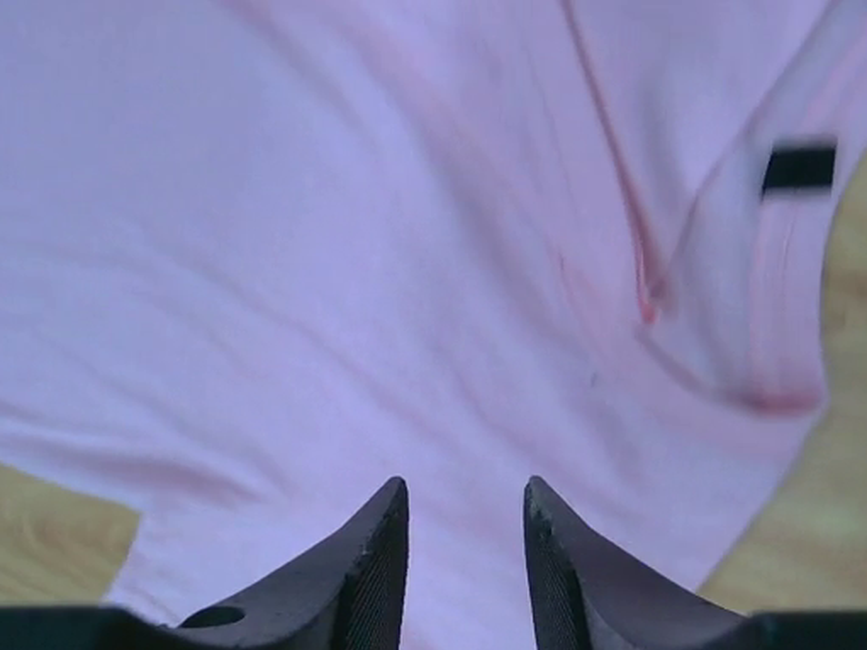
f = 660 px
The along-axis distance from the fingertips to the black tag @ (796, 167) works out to 11.6 cm.
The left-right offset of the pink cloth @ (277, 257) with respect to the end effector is 7.8 cm to the left.
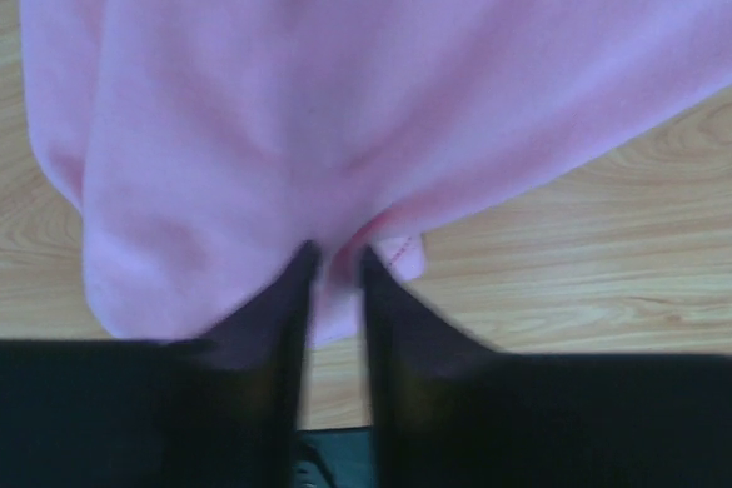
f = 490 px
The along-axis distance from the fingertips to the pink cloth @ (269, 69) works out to 2.9 cm.
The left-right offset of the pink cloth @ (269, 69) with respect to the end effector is 1.8 cm to the left.
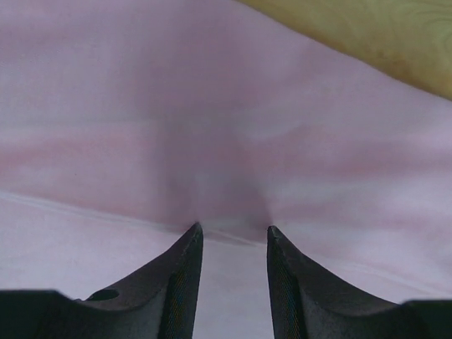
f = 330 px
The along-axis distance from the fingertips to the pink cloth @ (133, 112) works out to 2.2 cm.
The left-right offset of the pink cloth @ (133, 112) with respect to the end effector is 3.9 cm to the left.
